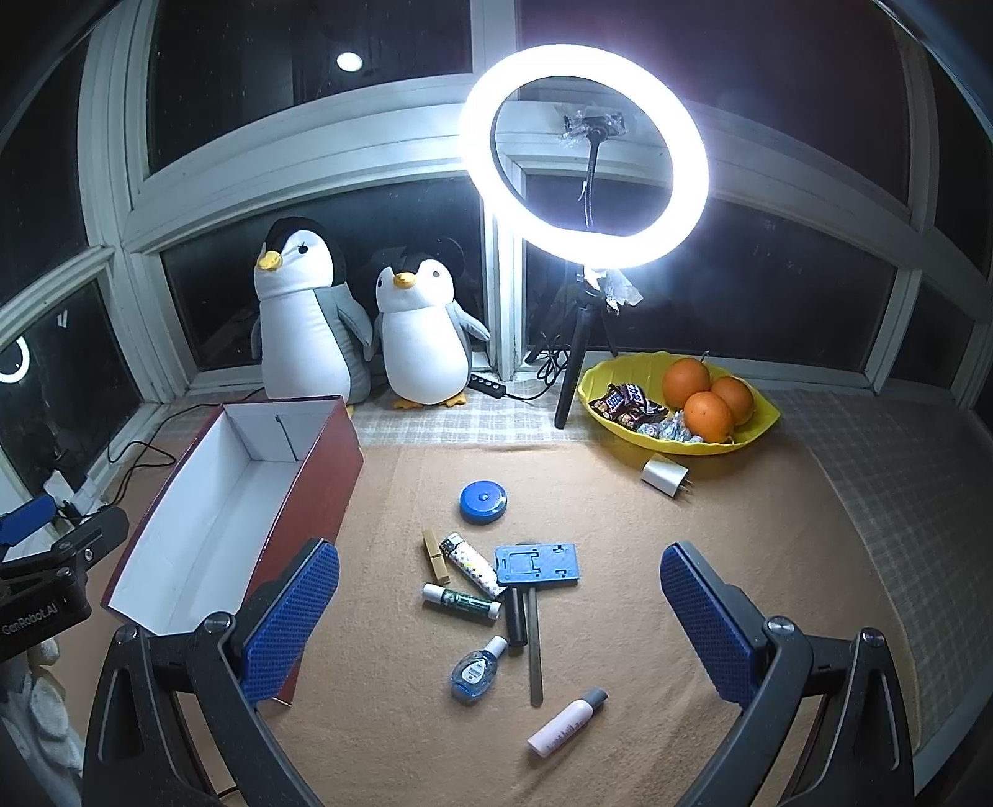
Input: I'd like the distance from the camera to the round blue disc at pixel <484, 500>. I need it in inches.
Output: About 15.8 in.
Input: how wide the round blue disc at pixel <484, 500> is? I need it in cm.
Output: It measures about 5.0 cm.
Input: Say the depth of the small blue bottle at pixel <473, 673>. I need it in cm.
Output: It's about 25.5 cm away.
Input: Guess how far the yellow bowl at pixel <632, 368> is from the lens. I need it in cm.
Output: 55.4 cm.
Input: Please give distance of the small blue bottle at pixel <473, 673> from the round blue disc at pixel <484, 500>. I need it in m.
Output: Approximately 0.187 m.
